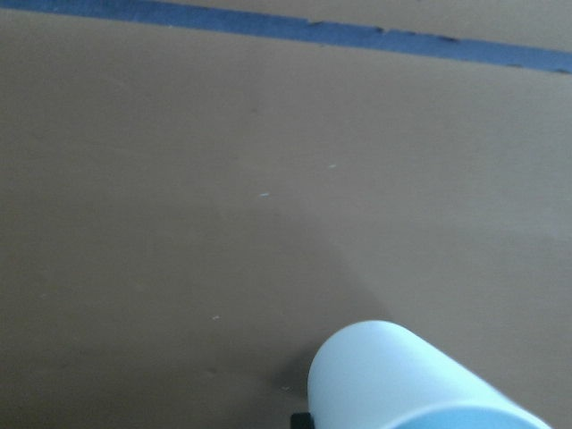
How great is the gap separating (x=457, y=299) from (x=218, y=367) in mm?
119

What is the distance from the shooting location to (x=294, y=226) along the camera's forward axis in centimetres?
19.3

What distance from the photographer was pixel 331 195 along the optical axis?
19.2cm

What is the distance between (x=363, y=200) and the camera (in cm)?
19.3

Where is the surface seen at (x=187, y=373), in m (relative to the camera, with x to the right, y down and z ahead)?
(-0.047, 0.074, 0.196)

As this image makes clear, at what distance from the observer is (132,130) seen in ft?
0.60

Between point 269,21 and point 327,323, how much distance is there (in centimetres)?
14.1

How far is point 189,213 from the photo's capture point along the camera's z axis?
189mm

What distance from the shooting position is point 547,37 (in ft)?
0.63

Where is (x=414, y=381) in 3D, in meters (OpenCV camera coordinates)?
(0.044, 0.056, 0.143)

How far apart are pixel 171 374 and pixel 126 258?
58mm

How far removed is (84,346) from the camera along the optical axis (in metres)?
0.19

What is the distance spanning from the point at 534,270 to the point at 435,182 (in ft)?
0.22

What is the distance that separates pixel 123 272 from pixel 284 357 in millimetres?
85

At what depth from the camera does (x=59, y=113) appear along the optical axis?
0.18 meters

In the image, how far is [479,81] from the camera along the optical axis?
191 millimetres

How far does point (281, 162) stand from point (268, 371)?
0.10m

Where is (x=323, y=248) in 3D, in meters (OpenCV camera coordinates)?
(0.017, 0.015, 0.194)
